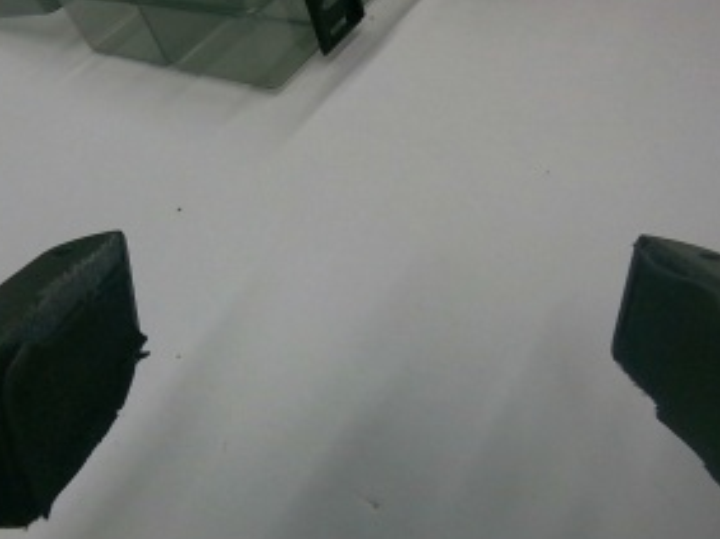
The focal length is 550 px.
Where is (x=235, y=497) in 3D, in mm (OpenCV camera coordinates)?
(-28, 51, 122)

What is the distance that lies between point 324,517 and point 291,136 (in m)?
0.133

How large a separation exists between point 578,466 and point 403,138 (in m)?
0.116

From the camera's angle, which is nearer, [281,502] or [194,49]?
[281,502]

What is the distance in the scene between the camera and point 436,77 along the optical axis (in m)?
0.206

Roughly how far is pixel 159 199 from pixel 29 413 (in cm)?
13.9

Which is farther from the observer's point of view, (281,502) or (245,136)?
(245,136)

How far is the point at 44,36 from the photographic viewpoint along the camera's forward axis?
301 mm

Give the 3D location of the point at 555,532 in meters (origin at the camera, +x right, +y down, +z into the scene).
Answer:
(0.038, 0.051, 0.107)

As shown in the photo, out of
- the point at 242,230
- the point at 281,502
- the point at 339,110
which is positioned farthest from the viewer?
the point at 339,110

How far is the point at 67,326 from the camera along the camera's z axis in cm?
7.3

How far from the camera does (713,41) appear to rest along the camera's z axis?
0.616 ft

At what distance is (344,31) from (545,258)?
5.20 inches

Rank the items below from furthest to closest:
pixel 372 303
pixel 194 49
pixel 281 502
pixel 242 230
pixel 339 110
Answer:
pixel 194 49 → pixel 339 110 → pixel 242 230 → pixel 372 303 → pixel 281 502

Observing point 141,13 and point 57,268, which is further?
point 141,13

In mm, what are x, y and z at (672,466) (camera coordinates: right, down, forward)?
(62, 39, 111)

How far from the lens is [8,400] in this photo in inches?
2.39

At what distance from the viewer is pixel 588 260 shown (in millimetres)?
144

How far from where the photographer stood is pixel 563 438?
11.8 centimetres

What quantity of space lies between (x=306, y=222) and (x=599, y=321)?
3.45 inches

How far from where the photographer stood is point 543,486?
11.3 centimetres

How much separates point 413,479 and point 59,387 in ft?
0.249

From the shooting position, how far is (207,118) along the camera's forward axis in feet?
0.718
